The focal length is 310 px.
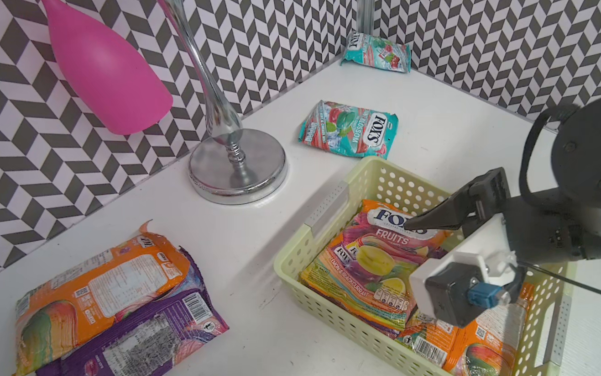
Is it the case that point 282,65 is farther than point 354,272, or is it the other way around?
point 282,65

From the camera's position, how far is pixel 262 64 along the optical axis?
0.635 metres

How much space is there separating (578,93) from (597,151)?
2.002ft

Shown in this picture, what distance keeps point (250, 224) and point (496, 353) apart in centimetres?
35.6

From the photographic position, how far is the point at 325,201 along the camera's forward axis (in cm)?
37.9

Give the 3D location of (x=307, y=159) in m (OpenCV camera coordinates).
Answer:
(0.018, -0.043, 0.547)

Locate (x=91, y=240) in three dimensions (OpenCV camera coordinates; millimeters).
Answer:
(-273, 72, 481)

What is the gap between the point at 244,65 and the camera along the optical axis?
0.609 metres

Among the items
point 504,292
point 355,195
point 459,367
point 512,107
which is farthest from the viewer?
point 512,107

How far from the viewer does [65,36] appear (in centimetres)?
37.5

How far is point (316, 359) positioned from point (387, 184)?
0.230m

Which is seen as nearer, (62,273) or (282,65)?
(62,273)

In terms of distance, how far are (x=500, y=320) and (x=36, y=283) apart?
57.3cm

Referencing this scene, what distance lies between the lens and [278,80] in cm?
67.8

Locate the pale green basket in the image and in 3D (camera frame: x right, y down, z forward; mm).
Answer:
(400, 357), at (100, 161, 281)

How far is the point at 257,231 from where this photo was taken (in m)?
0.458

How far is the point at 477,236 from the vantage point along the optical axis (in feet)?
0.675

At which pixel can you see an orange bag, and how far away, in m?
[475,356], 0.286 m

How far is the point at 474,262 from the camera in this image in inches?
7.26
